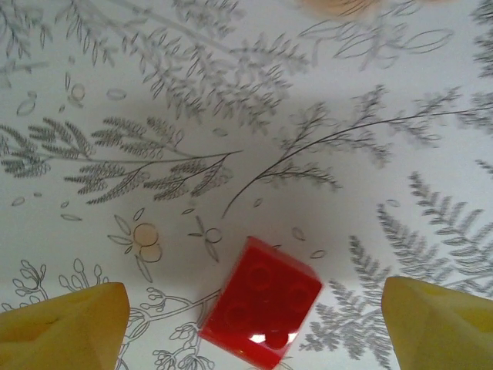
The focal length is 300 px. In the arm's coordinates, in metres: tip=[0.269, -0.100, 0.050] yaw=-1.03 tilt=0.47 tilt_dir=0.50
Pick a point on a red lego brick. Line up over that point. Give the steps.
Red lego brick: pixel (271, 290)
Spot straight below the gripper: (253, 281)
Offset right in the picture ≈ 0.007 m
Offset up in the picture ≈ -0.004 m
Picture right, in the arm's axes = (cos(yaw), sin(yaw)) = (cos(-1.03), sin(-1.03)) = (0.515, -0.857)
Picture up, in the arm's axes = (-sin(yaw), cos(yaw)) = (0.857, 0.515)
Move = offset right × picture right + offset up × picture up = 0.007 × (0.515, -0.857) + (-0.004) × (0.857, 0.515) = (0.000, -0.008) m
Goal = tip + move = (0.269, -0.100) + (0.000, -0.008) = (0.269, -0.108) m
Length of the move = √(0.000² + (-0.008)²) = 0.008 m
Already lined up (within 0.02 m)? 0.008 < 0.02, so yes
